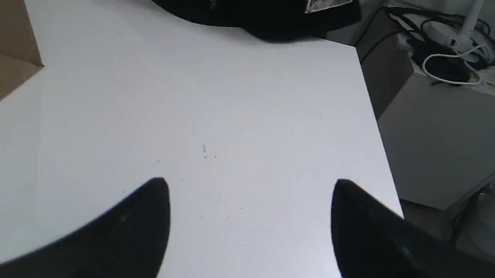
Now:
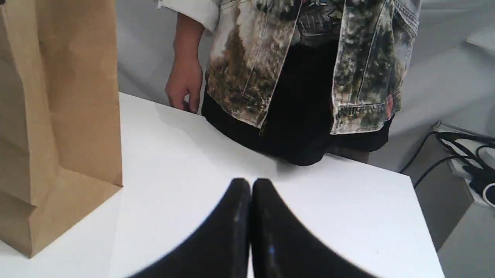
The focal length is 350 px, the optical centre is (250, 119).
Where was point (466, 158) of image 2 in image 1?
[411, 32]
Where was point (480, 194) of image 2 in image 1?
[420, 66]
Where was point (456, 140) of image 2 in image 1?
[404, 15]
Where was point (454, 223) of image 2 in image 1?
[394, 93]
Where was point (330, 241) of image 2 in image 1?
[275, 110]
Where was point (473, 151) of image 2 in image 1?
[418, 25]
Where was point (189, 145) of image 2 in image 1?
[120, 20]
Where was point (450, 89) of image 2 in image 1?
out of view
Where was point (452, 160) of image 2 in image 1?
[398, 34]
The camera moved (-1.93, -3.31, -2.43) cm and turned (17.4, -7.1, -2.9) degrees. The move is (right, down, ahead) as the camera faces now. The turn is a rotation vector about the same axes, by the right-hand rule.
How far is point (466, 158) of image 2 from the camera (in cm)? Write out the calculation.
Same point in image 1: (411, 32)
Lens distortion: small
Without the rotation = (411, 32) rotated by (-17.4, 7.1, 2.9) degrees = (464, 148)
Shift in y = 148 − 158 = -10 px
Pixels from centre = 148 − 119 = 29 px
Depth = (focal length × move down − pixels from centre × move ahead) ÷ shift = (350 × (-3.31) − 29 × (-2.43)) ÷ (-10) = (-1158.5 − (-70.47)) ÷ (-10) = -1088.03 ÷ (-10) = 108.8 cm
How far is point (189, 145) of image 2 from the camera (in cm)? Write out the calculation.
Same point in image 1: (120, 20)
Lens distortion: small
Without the rotation = (120, 20) rotated by (-17.4, 7.1, 2.9) degrees = (174, 126)
Shift in y = 126 − 145 = -19 px
Pixels from centre = 126 − 119 = 7 px
Depth = (focal length × move down − pixels from centre × move ahead) ÷ shift = (350 × (-3.31) − 7 × (-2.43)) ÷ (-19) = (-1158.5 − (-17.01)) ÷ (-19) = -1141.49 ÷ (-19) = 60.1 cm
